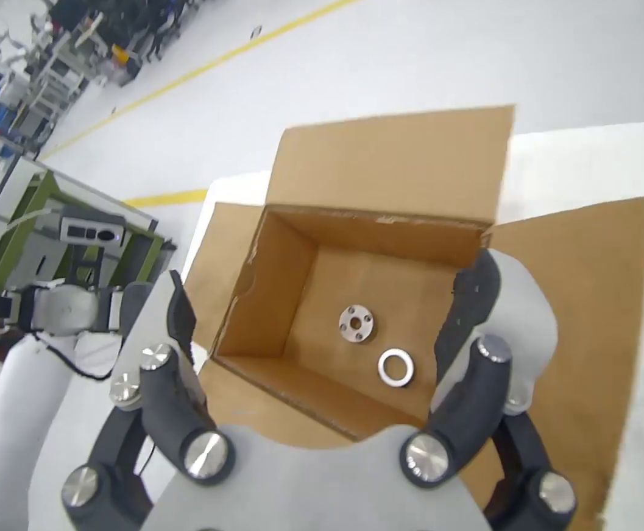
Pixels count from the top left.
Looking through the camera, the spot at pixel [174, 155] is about 7.7 feet away.
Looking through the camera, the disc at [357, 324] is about 1.5 feet away.
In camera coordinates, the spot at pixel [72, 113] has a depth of 14.5 feet.
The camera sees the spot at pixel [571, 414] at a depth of 0.5 feet.
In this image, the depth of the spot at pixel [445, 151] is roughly 1.0 feet.
